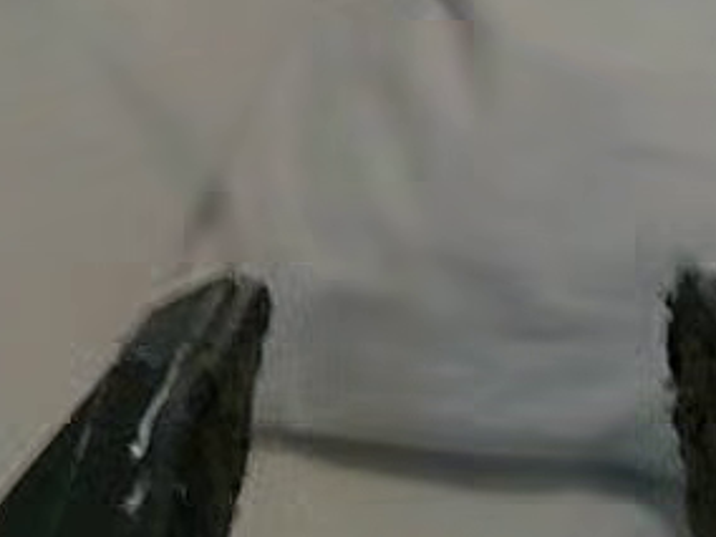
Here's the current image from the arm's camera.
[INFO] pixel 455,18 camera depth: 43.4 cm.
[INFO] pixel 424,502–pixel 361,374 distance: 6.8 cm.
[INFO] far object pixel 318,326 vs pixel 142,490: Pixel 318,326.
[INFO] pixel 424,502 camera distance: 44.9 cm.
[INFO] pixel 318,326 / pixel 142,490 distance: 34.0 cm.
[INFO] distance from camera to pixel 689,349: 10.8 cm.
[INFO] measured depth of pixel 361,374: 42.0 cm.
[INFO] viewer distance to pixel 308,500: 44.3 cm.
